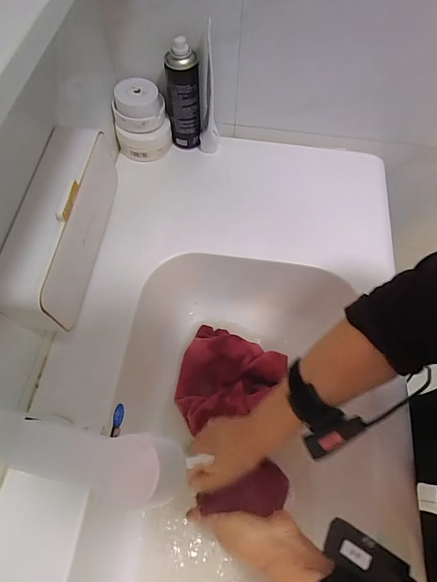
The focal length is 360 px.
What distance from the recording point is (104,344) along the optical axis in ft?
1.766

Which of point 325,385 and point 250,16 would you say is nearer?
point 325,385

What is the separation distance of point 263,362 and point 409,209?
431mm

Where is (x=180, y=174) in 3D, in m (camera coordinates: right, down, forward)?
(-0.068, -0.209, 0.647)

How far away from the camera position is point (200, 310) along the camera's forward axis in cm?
64.3

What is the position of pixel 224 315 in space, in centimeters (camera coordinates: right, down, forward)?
(1.1, 4.4, 64.2)

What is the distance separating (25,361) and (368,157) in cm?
66.9

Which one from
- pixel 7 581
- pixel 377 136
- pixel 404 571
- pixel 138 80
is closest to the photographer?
pixel 404 571

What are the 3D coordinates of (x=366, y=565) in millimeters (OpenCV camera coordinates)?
(131, 243, 319)

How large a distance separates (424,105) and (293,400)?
22.43 inches

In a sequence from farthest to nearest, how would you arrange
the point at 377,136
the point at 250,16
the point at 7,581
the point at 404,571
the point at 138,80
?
the point at 377,136 → the point at 138,80 → the point at 250,16 → the point at 7,581 → the point at 404,571

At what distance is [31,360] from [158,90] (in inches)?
18.31

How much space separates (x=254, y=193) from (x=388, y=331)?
1.351 feet

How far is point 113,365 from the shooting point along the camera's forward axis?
1.779 feet

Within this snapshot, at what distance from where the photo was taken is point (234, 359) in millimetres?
590

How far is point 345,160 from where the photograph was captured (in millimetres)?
685

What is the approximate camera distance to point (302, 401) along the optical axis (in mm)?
421

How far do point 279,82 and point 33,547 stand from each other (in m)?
0.749

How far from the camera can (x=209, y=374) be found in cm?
58.9

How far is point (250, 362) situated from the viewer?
22.90 inches

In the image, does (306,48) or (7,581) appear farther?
(306,48)

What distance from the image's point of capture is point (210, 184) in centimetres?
66.3

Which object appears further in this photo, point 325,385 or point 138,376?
point 138,376
